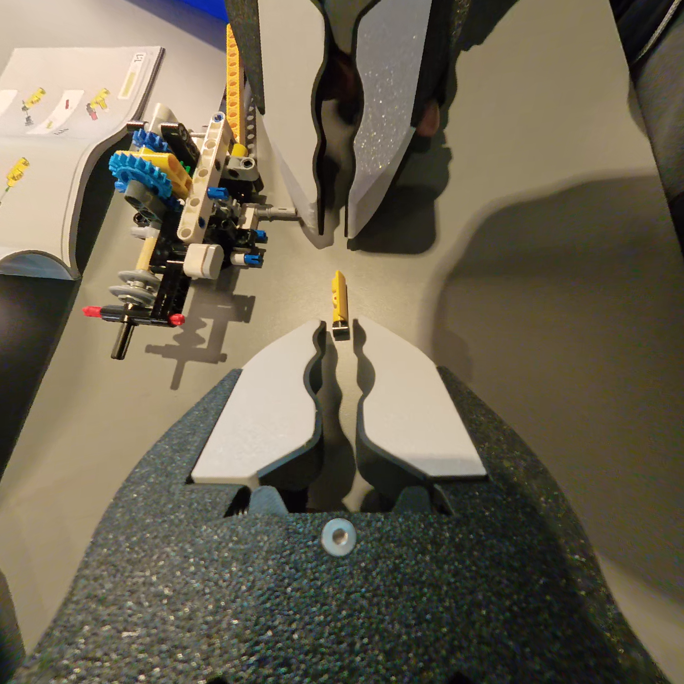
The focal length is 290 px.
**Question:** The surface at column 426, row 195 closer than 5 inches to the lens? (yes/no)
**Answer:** No

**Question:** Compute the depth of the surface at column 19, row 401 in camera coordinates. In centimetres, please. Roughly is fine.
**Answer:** Roughly 16 centimetres.

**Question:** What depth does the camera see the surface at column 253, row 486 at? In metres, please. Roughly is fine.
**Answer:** 0.06 metres.

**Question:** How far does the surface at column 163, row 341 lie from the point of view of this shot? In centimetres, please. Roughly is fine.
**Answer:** 16 centimetres or so.

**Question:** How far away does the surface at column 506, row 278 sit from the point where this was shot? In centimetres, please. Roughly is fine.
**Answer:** Its depth is about 15 centimetres.

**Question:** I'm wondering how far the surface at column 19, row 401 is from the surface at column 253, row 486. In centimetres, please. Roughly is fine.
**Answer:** My estimate is 18 centimetres.

